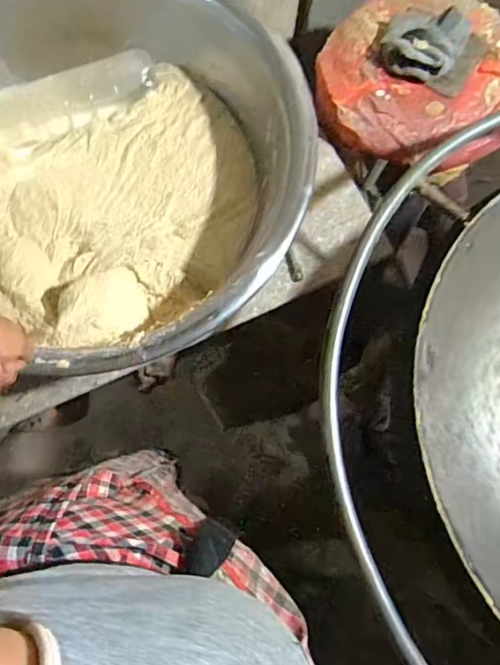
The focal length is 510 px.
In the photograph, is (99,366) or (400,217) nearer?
(99,366)

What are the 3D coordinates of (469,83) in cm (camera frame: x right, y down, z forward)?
(32.6, -38.2, 83.2)

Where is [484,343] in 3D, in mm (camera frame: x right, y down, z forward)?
(239, 11, 577)

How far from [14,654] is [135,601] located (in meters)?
0.064

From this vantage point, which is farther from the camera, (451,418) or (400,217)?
(400,217)

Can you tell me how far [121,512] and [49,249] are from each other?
1.492ft

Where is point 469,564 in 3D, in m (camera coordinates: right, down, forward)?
(0.198, 0.216, 0.513)

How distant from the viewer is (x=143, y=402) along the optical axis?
4.426 ft

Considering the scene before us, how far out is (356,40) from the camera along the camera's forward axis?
84.7cm

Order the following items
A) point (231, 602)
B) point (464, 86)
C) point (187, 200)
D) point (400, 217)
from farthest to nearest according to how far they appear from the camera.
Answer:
1. point (400, 217)
2. point (464, 86)
3. point (187, 200)
4. point (231, 602)

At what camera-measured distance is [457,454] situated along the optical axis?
541 mm

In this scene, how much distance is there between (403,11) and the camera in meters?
0.853

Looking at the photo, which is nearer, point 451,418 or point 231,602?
point 231,602

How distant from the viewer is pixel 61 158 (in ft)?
2.479

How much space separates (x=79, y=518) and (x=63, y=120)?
620 mm

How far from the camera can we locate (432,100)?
0.821m

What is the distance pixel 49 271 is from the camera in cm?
72.1

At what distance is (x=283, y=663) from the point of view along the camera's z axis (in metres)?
0.233

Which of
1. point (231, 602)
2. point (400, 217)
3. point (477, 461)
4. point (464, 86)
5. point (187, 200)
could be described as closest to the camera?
point (231, 602)

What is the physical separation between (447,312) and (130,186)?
471mm

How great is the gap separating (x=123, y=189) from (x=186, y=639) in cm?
66.2

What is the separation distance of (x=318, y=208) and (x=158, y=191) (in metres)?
0.252

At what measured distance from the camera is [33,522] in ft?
1.267
